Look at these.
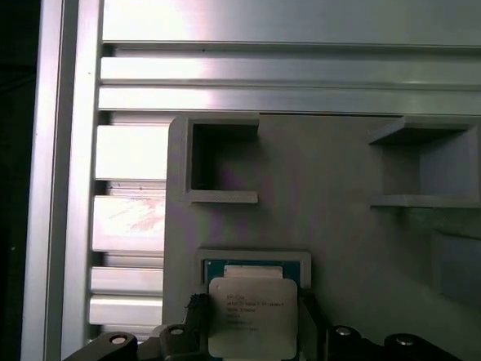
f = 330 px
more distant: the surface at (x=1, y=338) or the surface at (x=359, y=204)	surface at (x=1, y=338)
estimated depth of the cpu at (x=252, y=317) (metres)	0.152
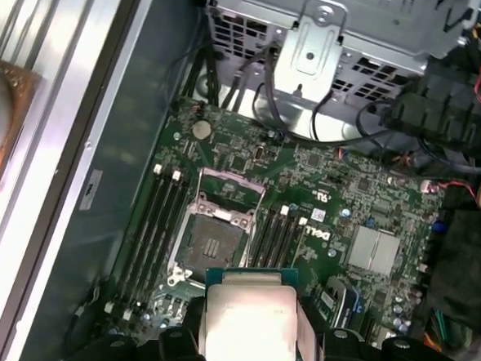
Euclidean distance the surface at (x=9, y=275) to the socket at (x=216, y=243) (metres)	0.240
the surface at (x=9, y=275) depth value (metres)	0.355
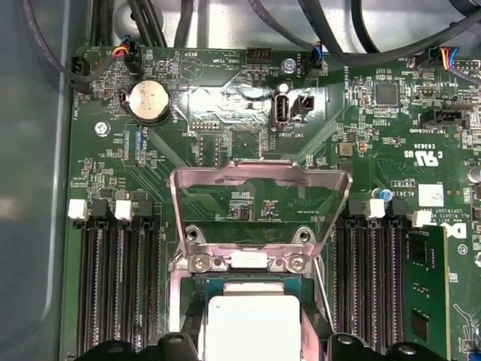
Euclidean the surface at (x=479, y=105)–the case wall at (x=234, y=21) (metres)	0.142
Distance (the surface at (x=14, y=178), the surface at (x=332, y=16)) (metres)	0.184
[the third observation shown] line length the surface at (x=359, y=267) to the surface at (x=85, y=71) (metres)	0.168
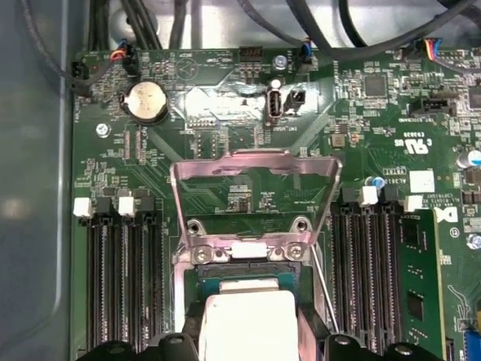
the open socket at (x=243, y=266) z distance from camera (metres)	0.162
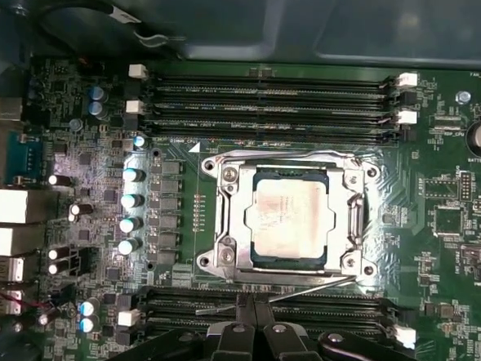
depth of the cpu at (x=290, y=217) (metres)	0.183
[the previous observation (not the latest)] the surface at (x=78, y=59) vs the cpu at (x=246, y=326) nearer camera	cpu at (x=246, y=326)
